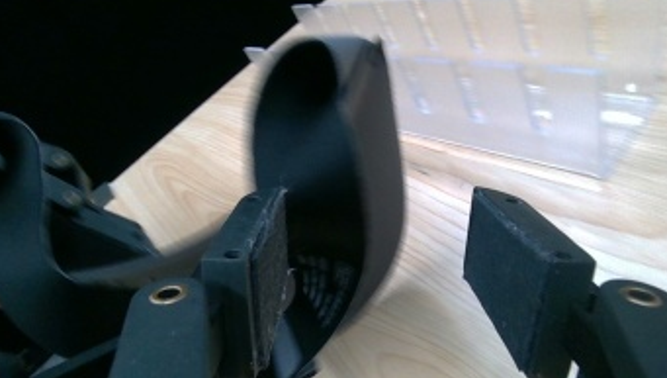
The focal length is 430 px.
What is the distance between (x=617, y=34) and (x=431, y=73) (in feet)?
0.32

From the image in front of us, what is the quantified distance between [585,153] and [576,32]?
7.6 centimetres

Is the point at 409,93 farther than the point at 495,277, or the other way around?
the point at 409,93

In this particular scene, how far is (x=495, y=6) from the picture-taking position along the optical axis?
0.860 feet

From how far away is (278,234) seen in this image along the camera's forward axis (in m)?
0.10

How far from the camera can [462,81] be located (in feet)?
0.77

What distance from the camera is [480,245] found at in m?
0.10

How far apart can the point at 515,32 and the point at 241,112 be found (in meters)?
0.29

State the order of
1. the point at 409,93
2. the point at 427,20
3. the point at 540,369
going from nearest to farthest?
the point at 540,369, the point at 409,93, the point at 427,20

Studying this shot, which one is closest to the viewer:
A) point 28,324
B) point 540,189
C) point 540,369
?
point 540,369

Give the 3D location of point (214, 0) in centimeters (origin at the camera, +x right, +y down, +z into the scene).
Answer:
(-25.3, -39.9, 92.2)

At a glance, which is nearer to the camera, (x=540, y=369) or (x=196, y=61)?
(x=540, y=369)

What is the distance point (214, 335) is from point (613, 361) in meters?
0.06

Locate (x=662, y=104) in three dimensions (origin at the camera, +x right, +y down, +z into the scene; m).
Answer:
(0.183, -0.047, 0.232)

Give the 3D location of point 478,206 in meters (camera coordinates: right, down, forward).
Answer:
(0.034, 0.004, 0.099)

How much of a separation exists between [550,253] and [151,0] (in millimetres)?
974

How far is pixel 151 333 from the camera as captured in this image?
62 millimetres

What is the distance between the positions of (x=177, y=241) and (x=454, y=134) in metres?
0.23

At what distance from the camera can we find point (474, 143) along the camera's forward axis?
0.882 ft

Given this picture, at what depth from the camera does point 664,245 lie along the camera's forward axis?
181 mm

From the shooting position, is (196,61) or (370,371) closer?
(370,371)

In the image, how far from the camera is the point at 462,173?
0.26 meters

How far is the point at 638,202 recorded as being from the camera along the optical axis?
0.20 metres
